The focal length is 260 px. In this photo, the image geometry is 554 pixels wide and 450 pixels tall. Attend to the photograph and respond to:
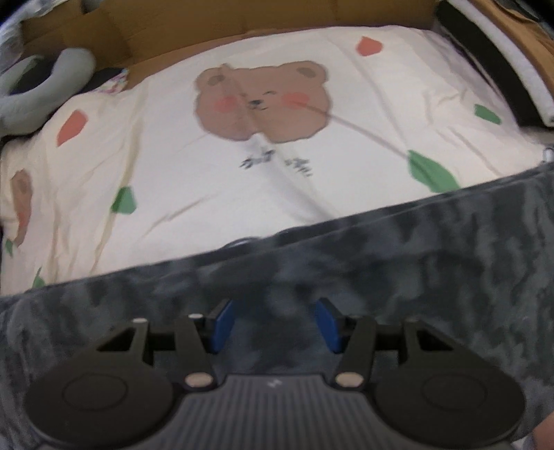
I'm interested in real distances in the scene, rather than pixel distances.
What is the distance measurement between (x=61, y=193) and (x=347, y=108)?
1.497 ft

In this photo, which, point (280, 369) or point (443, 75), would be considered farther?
point (443, 75)

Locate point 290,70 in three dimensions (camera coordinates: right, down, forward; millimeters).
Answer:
(26, -254, 333)

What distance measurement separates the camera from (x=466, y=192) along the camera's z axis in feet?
0.73

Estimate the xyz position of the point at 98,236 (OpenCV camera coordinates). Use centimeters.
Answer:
(-23.4, 0.1, 28.4)

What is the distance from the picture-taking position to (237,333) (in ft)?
0.69

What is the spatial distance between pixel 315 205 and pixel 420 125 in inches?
7.57

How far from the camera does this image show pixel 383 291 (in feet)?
0.67

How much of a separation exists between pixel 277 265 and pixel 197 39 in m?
0.50

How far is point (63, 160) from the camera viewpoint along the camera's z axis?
1.039ft

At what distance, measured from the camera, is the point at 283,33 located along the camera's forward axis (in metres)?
0.38

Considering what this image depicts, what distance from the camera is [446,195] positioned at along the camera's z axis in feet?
0.73

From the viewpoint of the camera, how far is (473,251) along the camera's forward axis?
0.645ft

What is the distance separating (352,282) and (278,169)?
0.14 meters

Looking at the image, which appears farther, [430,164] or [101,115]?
[101,115]

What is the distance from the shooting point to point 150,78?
1.258 feet

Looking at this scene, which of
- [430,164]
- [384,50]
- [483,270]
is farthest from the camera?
[384,50]

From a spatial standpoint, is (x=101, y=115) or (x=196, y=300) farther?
(x=101, y=115)

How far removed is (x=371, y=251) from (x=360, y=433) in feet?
0.62

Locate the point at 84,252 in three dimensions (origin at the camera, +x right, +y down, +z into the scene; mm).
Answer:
(-262, 22, 282)

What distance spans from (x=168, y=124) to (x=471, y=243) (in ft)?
1.35

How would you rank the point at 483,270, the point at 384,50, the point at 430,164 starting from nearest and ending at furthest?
the point at 483,270 < the point at 430,164 < the point at 384,50

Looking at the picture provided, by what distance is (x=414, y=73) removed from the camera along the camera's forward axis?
30.7cm
